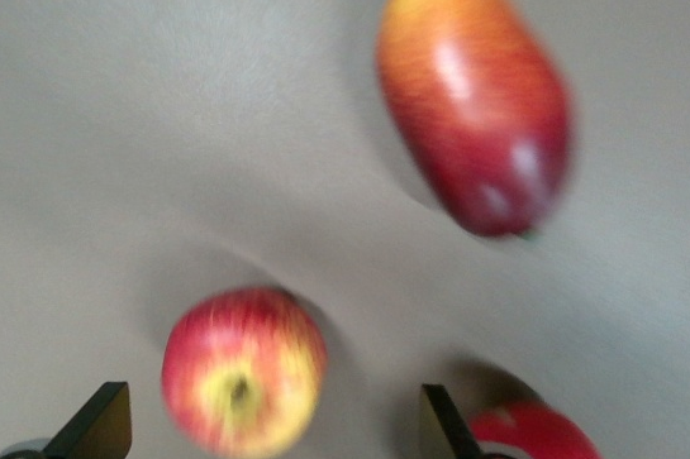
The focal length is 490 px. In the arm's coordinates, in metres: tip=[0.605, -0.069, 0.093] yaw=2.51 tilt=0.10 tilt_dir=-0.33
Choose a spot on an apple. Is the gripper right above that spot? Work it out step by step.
Apple: pixel (246, 353)
Where the gripper would land: (289, 363)
Offset right in the picture ≈ -0.019 m
Offset up in the picture ≈ 0.005 m
Picture right, in the arm's axes = (cos(yaw), sin(yaw)) = (cos(2.51), sin(2.51)) = (-0.807, 0.590)
Picture up, in the arm's axes = (-sin(yaw), cos(yaw)) = (-0.590, -0.807)
Move = offset right × picture right + offset up × picture up = -0.019 × (-0.807, 0.590) + 0.005 × (-0.590, -0.807) = (0.012, -0.015) m
New position = tip + move = (0.605, -0.069) + (0.012, -0.015) = (0.617, -0.084) m
Distance to move = √(0.012² + (-0.015)²) = 0.019 m
Lined up (within 0.02 m)? 0.019 < 0.02, so yes
